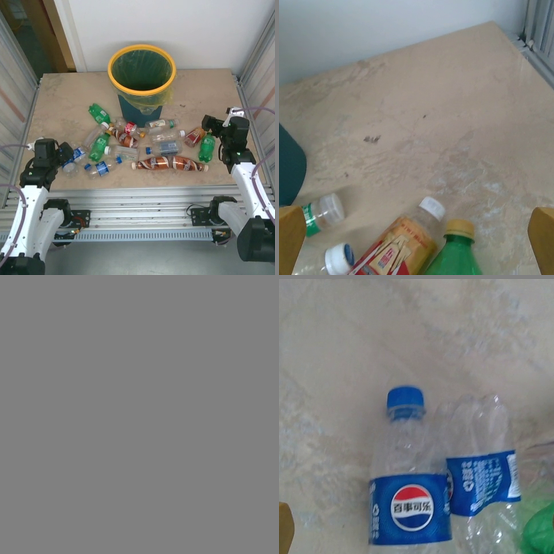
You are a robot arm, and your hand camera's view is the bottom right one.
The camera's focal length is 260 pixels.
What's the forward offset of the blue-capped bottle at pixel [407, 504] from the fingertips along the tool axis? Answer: That'd be 53 mm.
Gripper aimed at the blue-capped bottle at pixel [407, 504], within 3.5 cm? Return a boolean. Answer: False
